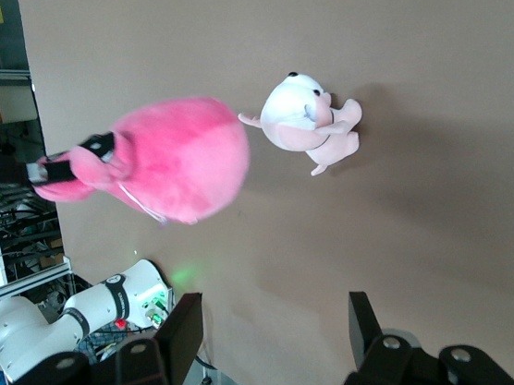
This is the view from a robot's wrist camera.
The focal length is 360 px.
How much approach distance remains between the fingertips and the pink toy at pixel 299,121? about 33.7 centimeters
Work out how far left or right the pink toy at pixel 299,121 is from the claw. 1.5 centimeters to the right
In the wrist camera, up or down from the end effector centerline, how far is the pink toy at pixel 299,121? 9.6 centimeters up
